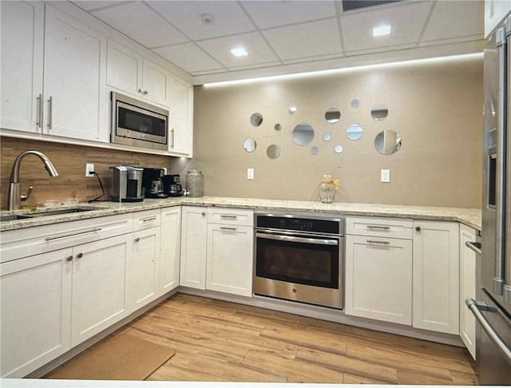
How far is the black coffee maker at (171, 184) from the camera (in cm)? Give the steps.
Edge pixels: (173, 174), (173, 196)
Actual span ≈ 26.1 cm
Span in the image = 196 - 174 = 22 px
Focal length ≈ 290 px
Distance from the camera = focal length · actual span / span in the image = 290 · 26.1 / 22 = 344.0 cm
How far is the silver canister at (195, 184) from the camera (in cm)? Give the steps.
Edge pixels: (194, 168), (194, 197)
Actual span ≈ 34.4 cm
Span in the image = 197 - 168 = 29 px
Distance from the camera = focal length · actual span / span in the image = 290 · 34.4 / 29 = 344.0 cm
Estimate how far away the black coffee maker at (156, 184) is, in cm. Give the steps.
Edge pixels: (155, 167), (155, 198)
Actual span ≈ 32.2 cm
Span in the image = 198 - 167 = 31 px
Distance from the camera = focal length · actual span / span in the image = 290 · 32.2 / 31 = 301.2 cm
